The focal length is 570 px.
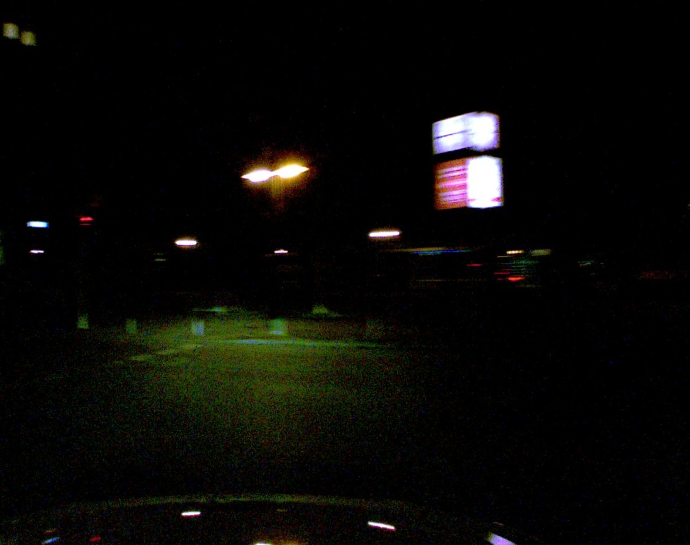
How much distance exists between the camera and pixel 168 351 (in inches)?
390

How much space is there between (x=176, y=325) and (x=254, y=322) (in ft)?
6.56

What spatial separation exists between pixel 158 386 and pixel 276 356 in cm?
286

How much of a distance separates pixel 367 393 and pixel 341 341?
392 centimetres

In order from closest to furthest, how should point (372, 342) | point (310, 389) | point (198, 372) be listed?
1. point (310, 389)
2. point (198, 372)
3. point (372, 342)

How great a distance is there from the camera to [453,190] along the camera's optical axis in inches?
598

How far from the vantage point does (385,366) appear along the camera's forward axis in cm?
899

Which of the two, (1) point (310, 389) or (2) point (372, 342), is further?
(2) point (372, 342)

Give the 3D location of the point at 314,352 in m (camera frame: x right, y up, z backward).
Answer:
(-0.57, -1.40, -10.12)

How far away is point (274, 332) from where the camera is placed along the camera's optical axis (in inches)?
471

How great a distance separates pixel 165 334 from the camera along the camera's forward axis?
11919mm

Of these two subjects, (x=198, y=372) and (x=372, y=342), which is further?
(x=372, y=342)

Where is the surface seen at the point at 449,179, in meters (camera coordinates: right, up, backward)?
(2.50, 2.30, -15.25)

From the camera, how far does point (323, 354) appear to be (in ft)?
32.7

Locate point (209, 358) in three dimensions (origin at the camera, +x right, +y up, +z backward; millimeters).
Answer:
(-2262, -1426, -9252)

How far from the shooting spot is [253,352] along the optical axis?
32.8ft

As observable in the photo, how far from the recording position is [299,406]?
633cm

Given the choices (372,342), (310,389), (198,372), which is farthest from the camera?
(372,342)

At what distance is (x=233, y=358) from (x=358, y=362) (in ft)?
6.83

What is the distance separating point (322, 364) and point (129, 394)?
11.0 feet

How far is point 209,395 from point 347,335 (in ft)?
16.3

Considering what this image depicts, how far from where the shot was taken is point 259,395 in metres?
6.77
